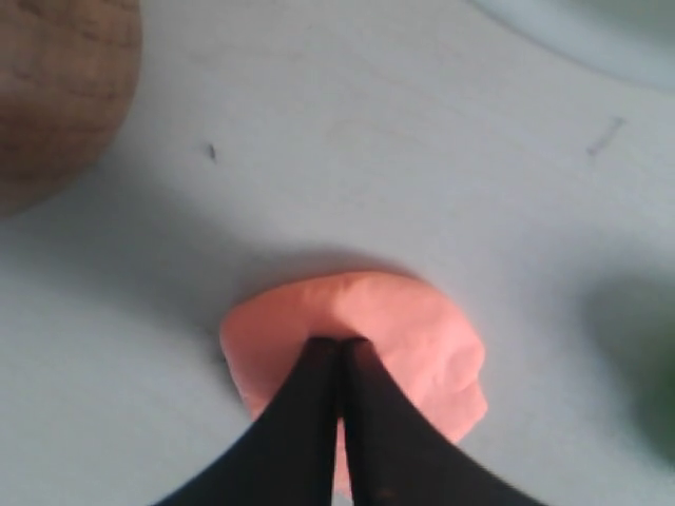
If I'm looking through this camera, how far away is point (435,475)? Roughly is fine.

7 cm.

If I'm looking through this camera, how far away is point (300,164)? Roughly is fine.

12 cm.

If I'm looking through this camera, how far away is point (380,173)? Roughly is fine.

12 cm.

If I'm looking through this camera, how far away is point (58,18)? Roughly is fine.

7 cm.

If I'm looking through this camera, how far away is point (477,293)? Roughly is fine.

12 cm.

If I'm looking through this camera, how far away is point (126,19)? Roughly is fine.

10 cm.

